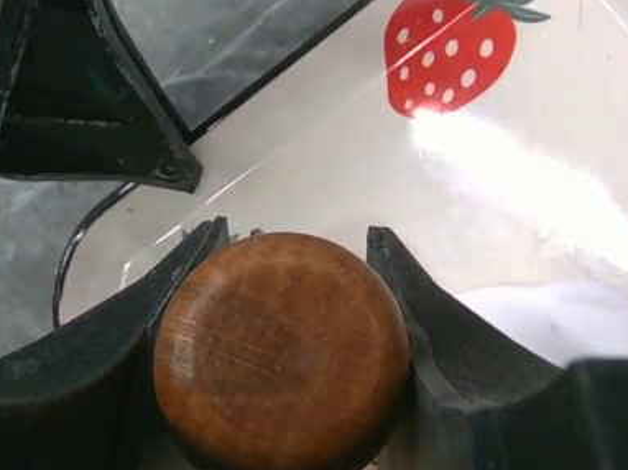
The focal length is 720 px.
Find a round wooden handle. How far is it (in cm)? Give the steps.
Position in the image: (281, 345)
Edges: (167, 421), (397, 307)
Size in the image = sqrt((397 - 167)^2 + (421 - 307)^2) = 257 px
Actual size: about 2.9 cm
Depth = focal length * actual size / size in the image = 720 * 2.9 / 257 = 8.1 cm
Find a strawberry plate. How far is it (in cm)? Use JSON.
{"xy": [543, 110], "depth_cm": 23.5}
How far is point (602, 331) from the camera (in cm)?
21.1
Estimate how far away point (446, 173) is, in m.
0.25
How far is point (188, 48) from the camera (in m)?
0.32
